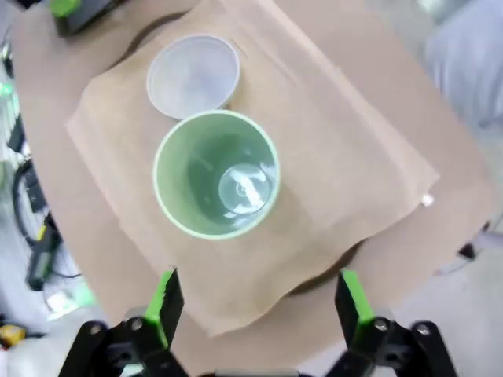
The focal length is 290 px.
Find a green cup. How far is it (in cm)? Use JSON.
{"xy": [216, 175], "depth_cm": 32.1}
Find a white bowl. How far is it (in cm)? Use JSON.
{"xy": [192, 75], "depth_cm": 32.8}
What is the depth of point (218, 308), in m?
0.336
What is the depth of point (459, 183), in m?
0.323
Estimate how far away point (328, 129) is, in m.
0.336
